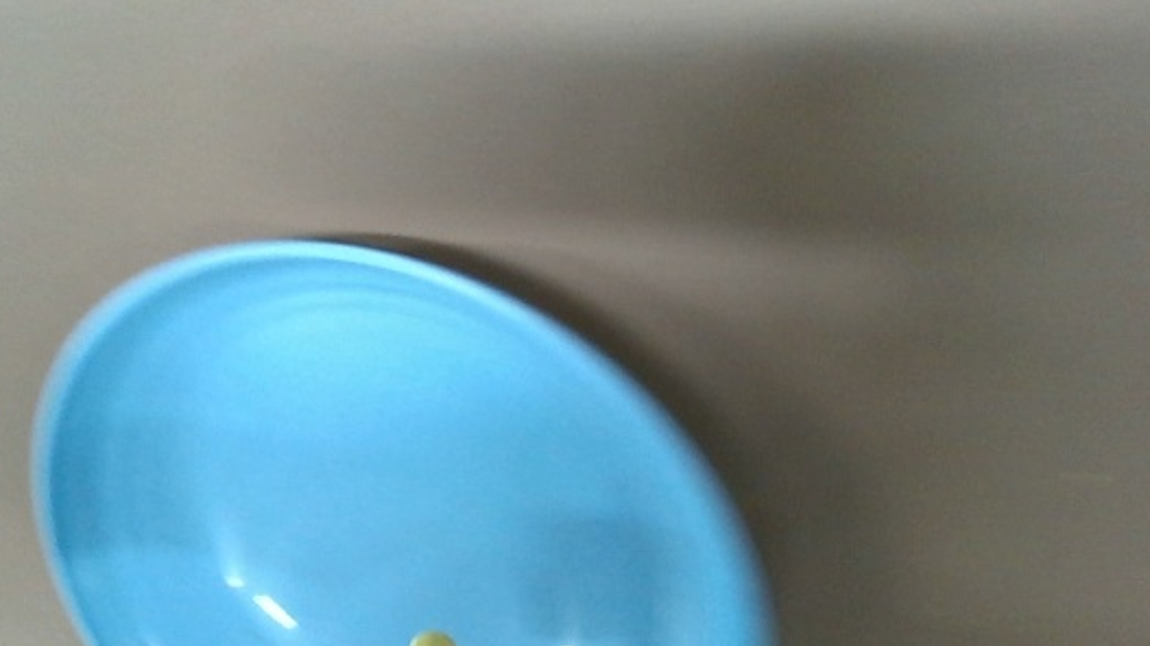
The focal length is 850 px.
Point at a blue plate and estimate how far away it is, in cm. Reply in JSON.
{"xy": [317, 452], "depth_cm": 22.1}
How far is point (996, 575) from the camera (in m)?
0.184
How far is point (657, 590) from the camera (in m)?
0.202
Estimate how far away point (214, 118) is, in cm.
19.6
